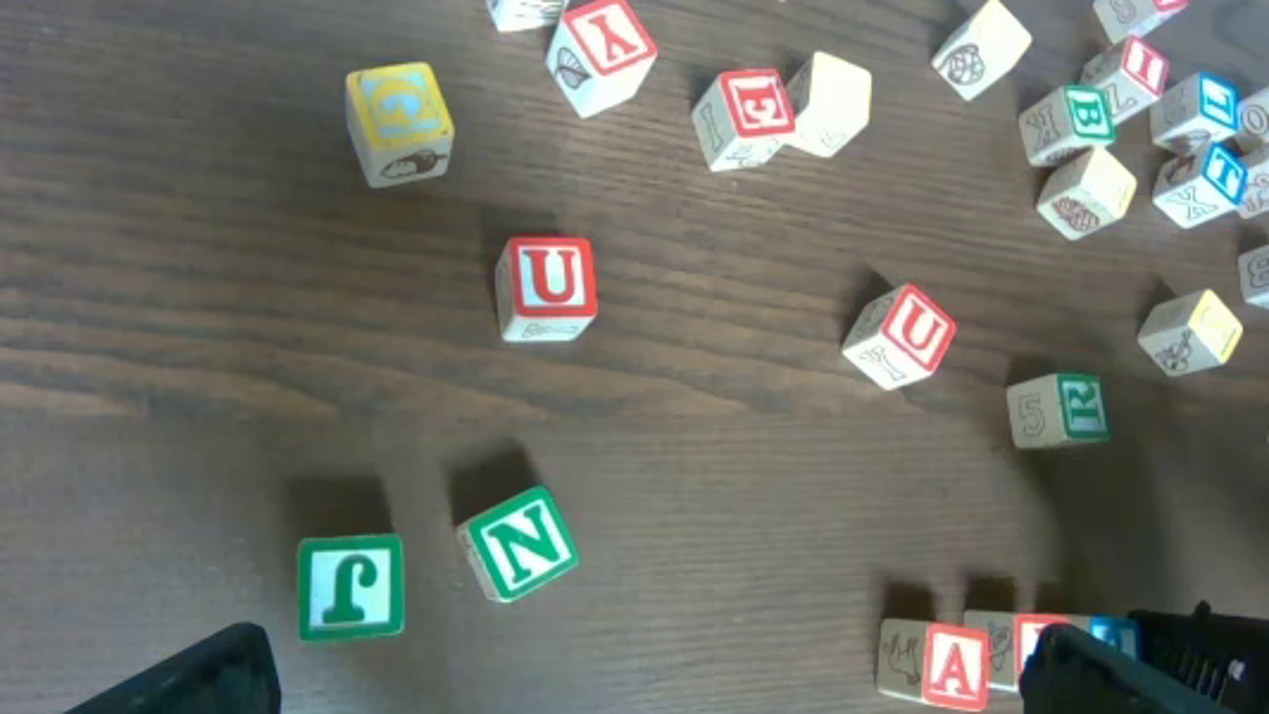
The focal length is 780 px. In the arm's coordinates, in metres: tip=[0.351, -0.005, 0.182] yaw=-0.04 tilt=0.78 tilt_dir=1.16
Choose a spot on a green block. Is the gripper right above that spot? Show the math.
Green block: pixel (520, 541)
Going straight down, the gripper lands at: (450, 625)
Gap right in the picture ≈ 0.017 m
Gap up in the picture ≈ 0.027 m
Picture right, in the arm's axes = (cos(yaw), sin(yaw)) = (cos(-0.04), sin(-0.04)) = (0.999, -0.040)
Picture up, in the arm's axes = (-sin(yaw), cos(yaw)) = (0.040, 0.999)
Move = gap right × picture right + gap up × picture up = 0.017 × (0.999, -0.040) + 0.027 × (0.040, 0.999) = (0.018, 0.026) m
New position = tip + move = (0.351, -0.005) + (0.018, 0.026) = (0.369, 0.021) m
Distance to move = √(0.018² + 0.026²) = 0.032 m
Lined up (within 0.02 m)? 0.032 ≥ 0.02, so no
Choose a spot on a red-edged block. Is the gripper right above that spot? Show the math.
Red-edged block: pixel (958, 653)
Going straight down, the gripper lands at: (450, 625)
Gap right in the picture ≈ 0.190 m
Gap up in the picture ≈ -0.009 m
Picture right, in the arm's axes = (cos(yaw), sin(yaw)) = (cos(-0.04), sin(-0.04)) = (0.999, -0.040)
Picture up, in the arm's axes = (-sin(yaw), cos(yaw)) = (0.040, 0.999)
Move = gap right × picture right + gap up × picture up = 0.190 × (0.999, -0.040) + (-0.009) × (0.040, 0.999) = (0.189, -0.017) m
New position = tip + move = (0.351, -0.005) + (0.189, -0.017) = (0.540, -0.022) m
Distance to move = √(0.189² + (-0.017)²) = 0.190 m
Lined up (within 0.02 m)? 0.190 ≥ 0.02, so no
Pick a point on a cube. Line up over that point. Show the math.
Cube: pixel (984, 48)
Going straight down, the gripper lands at: (450, 625)
Gap right in the picture ≈ 0.233 m
Gap up in the picture ≈ 0.277 m
Picture right, in the arm's axes = (cos(yaw), sin(yaw)) = (cos(-0.04), sin(-0.04)) = (0.999, -0.040)
Picture up, in the arm's axes = (-sin(yaw), cos(yaw)) = (0.040, 0.999)
Move = gap right × picture right + gap up × picture up = 0.233 × (0.999, -0.040) + 0.277 × (0.040, 0.999) = (0.244, 0.267) m
New position = tip + move = (0.351, -0.005) + (0.244, 0.267) = (0.595, 0.262) m
Distance to move = √(0.244² + 0.267²) = 0.362 m
Already lined up (within 0.02 m)? 0.362 ≥ 0.02, so no
